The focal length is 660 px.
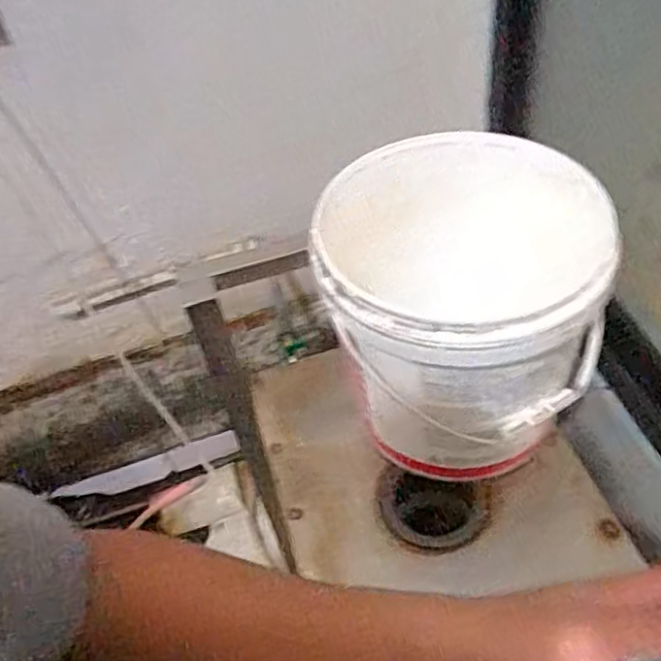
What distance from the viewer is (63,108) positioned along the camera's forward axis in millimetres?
1025

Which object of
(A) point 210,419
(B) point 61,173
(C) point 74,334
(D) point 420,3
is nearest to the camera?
(D) point 420,3

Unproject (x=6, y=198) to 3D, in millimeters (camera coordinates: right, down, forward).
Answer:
(-513, -211, 1088)

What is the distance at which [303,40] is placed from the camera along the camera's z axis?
95.1 centimetres

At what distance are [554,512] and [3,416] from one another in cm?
107.5

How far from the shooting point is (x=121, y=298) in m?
1.266

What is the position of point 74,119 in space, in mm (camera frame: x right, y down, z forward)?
(-396, -328, 1051)

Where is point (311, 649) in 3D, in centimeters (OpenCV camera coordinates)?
(-1.0, 16.7, 34.9)

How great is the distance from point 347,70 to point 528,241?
1.447 ft

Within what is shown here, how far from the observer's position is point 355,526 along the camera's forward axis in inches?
31.92

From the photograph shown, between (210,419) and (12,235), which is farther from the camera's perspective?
(210,419)

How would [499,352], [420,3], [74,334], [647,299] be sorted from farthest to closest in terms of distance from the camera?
[74,334], [420,3], [647,299], [499,352]

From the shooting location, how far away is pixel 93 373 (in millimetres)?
1348

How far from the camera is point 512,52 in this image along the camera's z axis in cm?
97.1

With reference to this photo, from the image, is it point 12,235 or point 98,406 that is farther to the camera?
point 98,406

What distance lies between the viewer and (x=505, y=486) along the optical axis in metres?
0.796

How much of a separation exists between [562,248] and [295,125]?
1.760ft

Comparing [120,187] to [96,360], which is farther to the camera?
[96,360]

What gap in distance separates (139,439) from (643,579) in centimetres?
129.5

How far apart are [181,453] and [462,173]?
1090mm

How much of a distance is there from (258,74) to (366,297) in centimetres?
55.4

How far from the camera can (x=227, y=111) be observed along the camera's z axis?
1091 mm

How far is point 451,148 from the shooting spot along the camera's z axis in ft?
2.481
